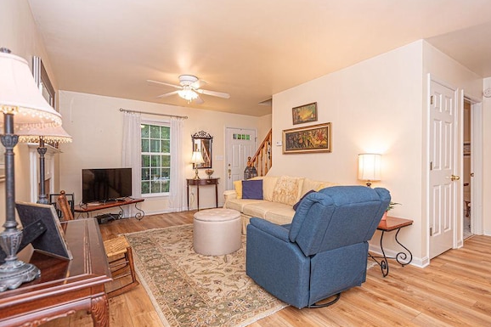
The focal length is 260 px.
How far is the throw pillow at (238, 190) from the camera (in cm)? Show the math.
Edge pixels: (237, 180), (239, 198)
Physical size ≈ 33.8 cm
Size in the image = √((239 − 237)² + (198 − 180)²) = 18 px
Depth = focal length × physical size / size in the image = 260 × 33.8 / 18 = 488.2 cm
